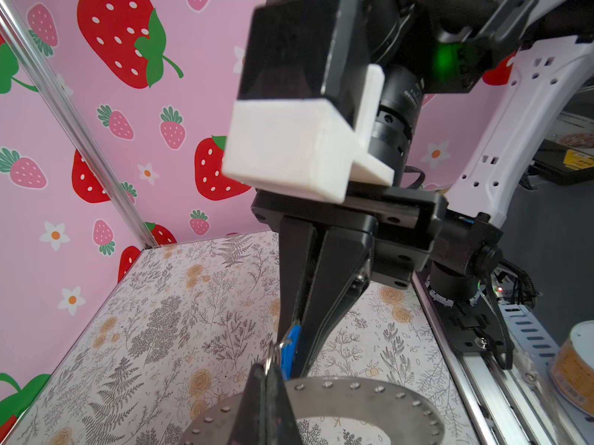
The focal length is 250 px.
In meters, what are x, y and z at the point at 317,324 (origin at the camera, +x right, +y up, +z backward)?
(0.010, -0.048, -0.125)

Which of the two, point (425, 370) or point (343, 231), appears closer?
point (343, 231)

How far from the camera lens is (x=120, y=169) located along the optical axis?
65.8cm

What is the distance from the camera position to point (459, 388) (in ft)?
1.10

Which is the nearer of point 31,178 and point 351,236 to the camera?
point 351,236

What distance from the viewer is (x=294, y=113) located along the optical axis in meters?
0.06

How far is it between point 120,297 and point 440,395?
679mm

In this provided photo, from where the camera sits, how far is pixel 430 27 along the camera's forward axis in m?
0.17

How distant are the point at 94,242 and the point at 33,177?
19.2 cm

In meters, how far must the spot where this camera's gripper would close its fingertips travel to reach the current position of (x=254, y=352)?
0.36

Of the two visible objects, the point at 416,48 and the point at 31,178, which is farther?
the point at 31,178

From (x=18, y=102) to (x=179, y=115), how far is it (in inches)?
13.25

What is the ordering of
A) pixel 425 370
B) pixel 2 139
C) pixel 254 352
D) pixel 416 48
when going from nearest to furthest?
pixel 416 48, pixel 425 370, pixel 254 352, pixel 2 139

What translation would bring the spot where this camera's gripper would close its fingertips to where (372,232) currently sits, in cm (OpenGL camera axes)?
(4.8, 5.0, -3.6)

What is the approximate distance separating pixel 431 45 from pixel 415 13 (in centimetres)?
2.4

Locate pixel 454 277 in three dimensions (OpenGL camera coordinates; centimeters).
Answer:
(22.3, -7.5, -38.8)

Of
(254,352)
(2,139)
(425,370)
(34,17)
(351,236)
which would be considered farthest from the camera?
(34,17)

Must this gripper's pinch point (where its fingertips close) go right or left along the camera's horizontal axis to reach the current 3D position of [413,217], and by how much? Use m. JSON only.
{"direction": "right", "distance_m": 0.067}

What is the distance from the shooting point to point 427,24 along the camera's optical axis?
6.47 inches

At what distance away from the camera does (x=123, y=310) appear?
0.54m

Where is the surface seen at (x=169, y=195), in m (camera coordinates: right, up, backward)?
(-0.380, 0.073, -0.698)

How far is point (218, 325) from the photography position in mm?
464

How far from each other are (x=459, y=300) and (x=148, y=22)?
0.74 meters

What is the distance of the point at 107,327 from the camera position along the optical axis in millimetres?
510

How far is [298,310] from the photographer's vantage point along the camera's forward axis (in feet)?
0.43

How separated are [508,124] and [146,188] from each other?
776 mm

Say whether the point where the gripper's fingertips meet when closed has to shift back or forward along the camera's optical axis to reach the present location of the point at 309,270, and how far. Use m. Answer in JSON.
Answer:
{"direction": "forward", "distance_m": 0.047}
